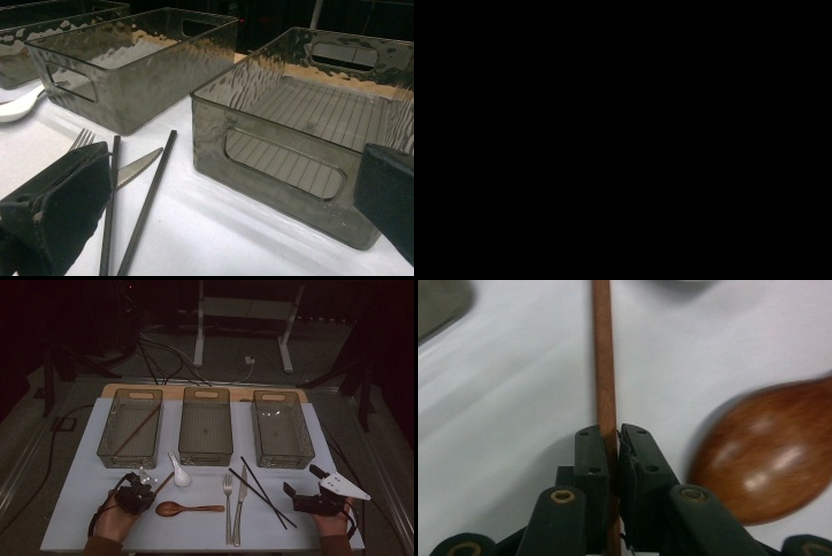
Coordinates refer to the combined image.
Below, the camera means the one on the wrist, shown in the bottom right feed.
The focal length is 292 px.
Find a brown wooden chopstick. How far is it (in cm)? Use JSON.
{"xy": [604, 360], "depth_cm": 11.5}
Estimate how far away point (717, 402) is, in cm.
11.5
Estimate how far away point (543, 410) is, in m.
0.12
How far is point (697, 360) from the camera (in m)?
0.12
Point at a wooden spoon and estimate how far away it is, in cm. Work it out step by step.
Location: (775, 457)
Opposite edges: (767, 388), (814, 499)
Apparent size = √((814 - 767)² + (499 - 388)²) = 121 px
Real size ≈ 4.1 cm
Distance = focal length · real size / apparent size = 292 · 4.1 / 121 = 9.9 cm
